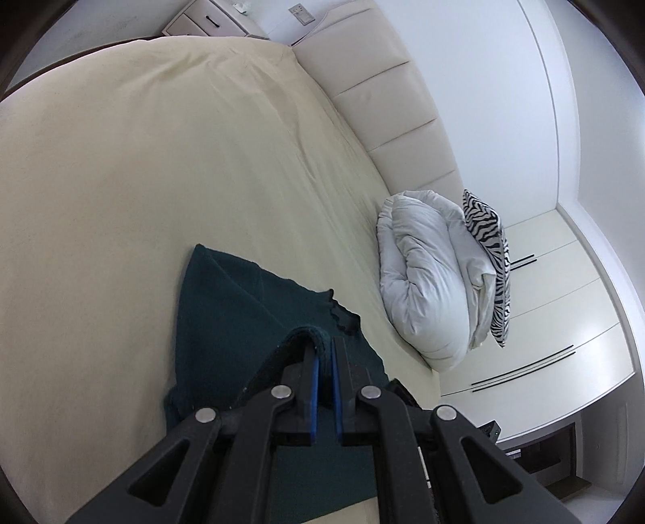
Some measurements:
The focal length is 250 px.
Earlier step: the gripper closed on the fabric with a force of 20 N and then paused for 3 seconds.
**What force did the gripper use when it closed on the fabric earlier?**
The gripper closed on the fabric with a force of 20 N.

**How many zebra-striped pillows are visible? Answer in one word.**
One

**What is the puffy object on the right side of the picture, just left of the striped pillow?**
It is a folded or bundled white duvet.

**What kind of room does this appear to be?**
A bedroom

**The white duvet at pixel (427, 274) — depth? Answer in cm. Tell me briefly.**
Looking through the camera, the white duvet at pixel (427, 274) is about 64.4 centimeters away.

